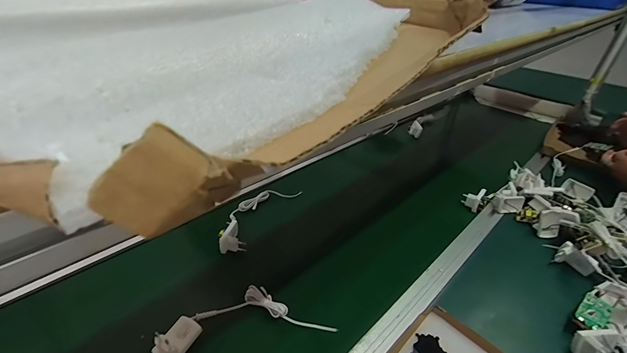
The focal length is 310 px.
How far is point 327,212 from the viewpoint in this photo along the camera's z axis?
0.736m

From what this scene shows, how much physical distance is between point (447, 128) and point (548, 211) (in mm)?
780

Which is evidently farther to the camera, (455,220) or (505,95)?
(505,95)

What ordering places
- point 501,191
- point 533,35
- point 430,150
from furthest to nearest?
point 430,150, point 501,191, point 533,35

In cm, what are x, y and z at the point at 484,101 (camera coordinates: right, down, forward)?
(82.3, -36.0, 151.3)

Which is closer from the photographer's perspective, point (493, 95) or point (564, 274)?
point (564, 274)

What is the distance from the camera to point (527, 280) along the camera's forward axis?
0.594m

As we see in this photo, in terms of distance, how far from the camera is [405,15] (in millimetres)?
227

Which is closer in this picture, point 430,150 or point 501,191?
point 501,191

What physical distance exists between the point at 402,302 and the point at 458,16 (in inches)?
17.51

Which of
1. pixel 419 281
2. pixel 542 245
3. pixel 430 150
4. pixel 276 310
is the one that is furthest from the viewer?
pixel 430 150

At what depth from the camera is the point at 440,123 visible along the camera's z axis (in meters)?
1.350

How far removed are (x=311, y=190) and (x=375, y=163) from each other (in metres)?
1.285

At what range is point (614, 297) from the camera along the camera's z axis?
20.95 inches

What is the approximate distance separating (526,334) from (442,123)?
1.008 m

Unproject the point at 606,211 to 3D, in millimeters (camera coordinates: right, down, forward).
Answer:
(675, 82, 725)

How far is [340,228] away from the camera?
730 mm

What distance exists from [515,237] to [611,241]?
0.149m

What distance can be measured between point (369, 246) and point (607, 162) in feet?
2.422

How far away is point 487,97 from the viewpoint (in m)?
1.479

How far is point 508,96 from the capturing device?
1.445 m

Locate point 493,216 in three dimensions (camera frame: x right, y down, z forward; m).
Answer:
(0.422, 0.094, 0.731)

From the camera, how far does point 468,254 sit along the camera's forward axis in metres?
0.624
